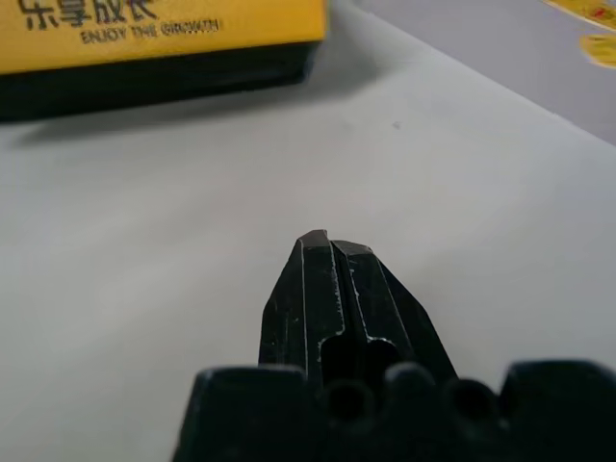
nearer of the surface at (36, 29) and the surface at (280, 301): The surface at (280, 301).
the surface at (70, 47) z-depth: 15.7 cm.
the surface at (86, 37) camera distance: 15.7 cm.
the surface at (71, 41) vs the surface at (344, 295) nearer: The surface at (344, 295).
camera-to-surface at (317, 288) distance: 7.0 cm.
Distance (the surface at (280, 301), the surface at (317, 288)): 0.7 cm.
3D distance between the surface at (86, 37) and the surface at (344, 295): 16.0 cm.
